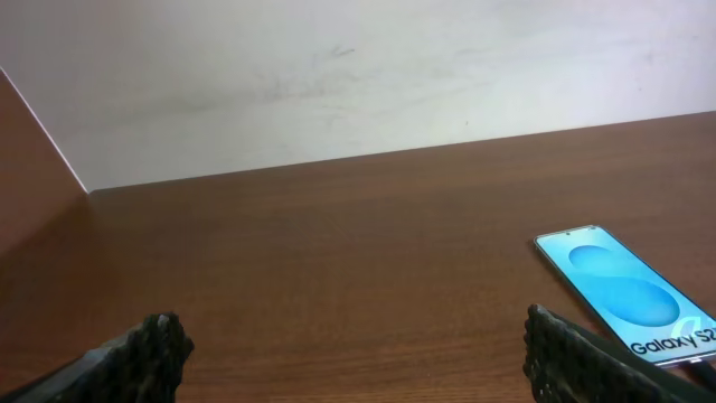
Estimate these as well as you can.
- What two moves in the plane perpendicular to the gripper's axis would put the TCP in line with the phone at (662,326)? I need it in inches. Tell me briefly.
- Move 8.6 inches to the right and 4.8 inches down.
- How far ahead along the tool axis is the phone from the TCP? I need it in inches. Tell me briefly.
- The phone is 4.8 inches ahead.
